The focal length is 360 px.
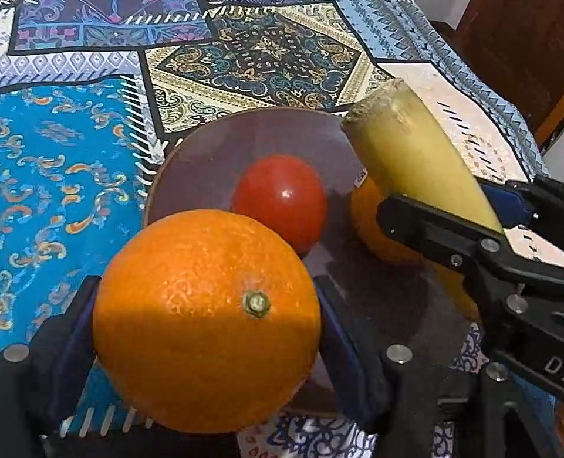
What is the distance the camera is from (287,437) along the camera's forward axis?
151 mm

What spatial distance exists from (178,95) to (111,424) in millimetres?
232

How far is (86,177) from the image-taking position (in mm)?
183

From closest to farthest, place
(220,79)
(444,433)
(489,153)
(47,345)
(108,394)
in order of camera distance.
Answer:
(47,345), (108,394), (444,433), (220,79), (489,153)

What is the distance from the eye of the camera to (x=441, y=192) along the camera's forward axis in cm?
12.8

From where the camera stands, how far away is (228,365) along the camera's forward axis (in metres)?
0.076

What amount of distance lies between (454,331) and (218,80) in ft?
0.823

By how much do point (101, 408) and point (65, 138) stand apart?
0.561 ft

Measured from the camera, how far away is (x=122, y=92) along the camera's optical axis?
9.55 inches

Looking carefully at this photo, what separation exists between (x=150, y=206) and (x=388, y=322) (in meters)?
0.140

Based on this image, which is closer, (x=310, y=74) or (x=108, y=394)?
(x=108, y=394)

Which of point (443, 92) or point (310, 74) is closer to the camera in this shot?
point (310, 74)

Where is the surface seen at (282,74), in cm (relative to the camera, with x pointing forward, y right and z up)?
(28.8, 0.3, 13.0)

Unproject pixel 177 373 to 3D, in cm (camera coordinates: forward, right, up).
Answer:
(7.3, -2.2, -3.3)

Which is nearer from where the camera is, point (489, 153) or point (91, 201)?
point (91, 201)

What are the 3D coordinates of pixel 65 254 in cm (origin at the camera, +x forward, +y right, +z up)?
(15.6, -10.6, -1.5)

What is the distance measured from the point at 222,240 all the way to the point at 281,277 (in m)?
0.018

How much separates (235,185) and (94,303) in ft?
0.423

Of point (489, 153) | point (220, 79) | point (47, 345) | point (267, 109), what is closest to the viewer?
point (47, 345)

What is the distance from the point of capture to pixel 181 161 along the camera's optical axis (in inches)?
7.59

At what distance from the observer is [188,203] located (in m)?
0.183

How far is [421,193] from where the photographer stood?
131mm

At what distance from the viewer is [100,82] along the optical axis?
0.793 ft
